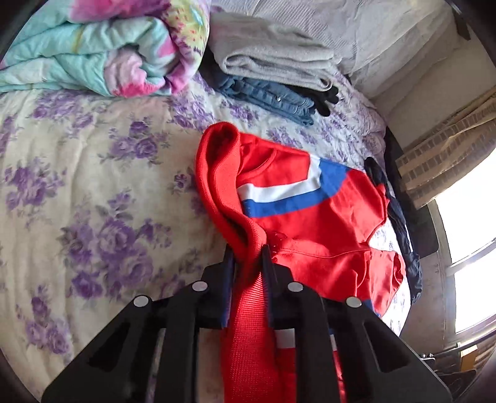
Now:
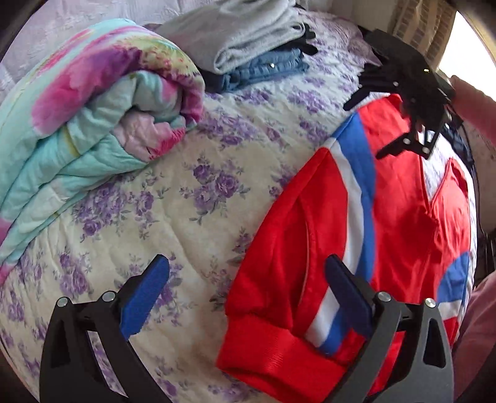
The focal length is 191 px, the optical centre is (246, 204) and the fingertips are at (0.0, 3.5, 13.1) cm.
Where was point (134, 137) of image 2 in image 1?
[116, 66]
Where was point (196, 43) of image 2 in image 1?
[228, 37]
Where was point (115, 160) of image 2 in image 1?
[91, 74]
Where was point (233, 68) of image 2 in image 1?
[241, 76]
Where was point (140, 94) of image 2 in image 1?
[145, 37]
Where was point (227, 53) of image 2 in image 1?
[244, 60]
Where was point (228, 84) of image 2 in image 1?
[227, 87]
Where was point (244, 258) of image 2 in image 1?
[114, 216]
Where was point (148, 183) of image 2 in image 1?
[97, 110]
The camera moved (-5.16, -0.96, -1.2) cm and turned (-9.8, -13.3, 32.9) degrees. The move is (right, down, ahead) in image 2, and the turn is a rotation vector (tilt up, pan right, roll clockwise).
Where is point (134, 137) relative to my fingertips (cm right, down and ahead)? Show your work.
In image 1: (116, 66)
Lens distortion: too large to triangulate
Depth by eye ≈ 13.6 cm
Right of the camera ≈ -9.6 cm
Down from the camera ≈ -5.7 cm
From the fingertips = (right, down, depth) − fingertips = (-9.6, -5.7, 13.6) − (0.0, 3.5, 13.1) = (-9.6, -9.2, 0.5) cm
Between the fingers? no
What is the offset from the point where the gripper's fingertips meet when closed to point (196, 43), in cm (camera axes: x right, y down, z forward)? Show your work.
In image 1: (228, 37)
Lens distortion: too large to triangulate
Depth by eye ≈ 17.7 cm
Right of the camera ≈ -6.5 cm
Down from the camera ≈ -20.9 cm
From the fingertips = (right, down, depth) − fingertips = (-6.5, -20.9, 17.7) − (0.0, 3.5, 13.1) = (-6.5, -24.4, 4.6) cm
Between the fingers? no
